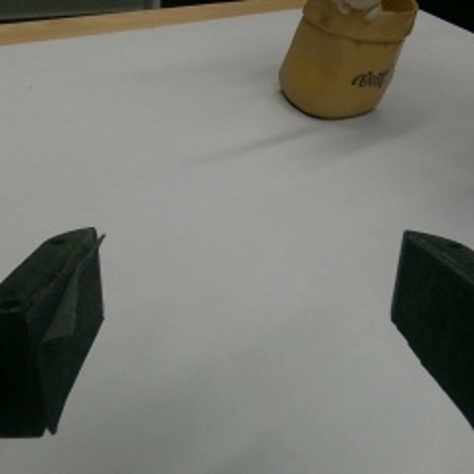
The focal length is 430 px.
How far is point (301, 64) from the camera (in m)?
0.314
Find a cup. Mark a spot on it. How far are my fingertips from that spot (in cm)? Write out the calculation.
Where the fingertips would meet: pixel (242, 265), depth ≈ 11.4 cm
Cup: pixel (346, 62), depth ≈ 29.4 cm
Forward = object depth − fingertip depth = 29.4 − 11.4 = 18.0 cm
Right of the fingertips ≈ 8.7 cm
Down from the fingertips ≈ -12.8 cm
Total distance = √(forward² + right² + down²) = √(18.0² + 8.7² + (-12.8)²) = 23.7 cm
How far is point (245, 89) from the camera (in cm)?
34.8
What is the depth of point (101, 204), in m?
0.231
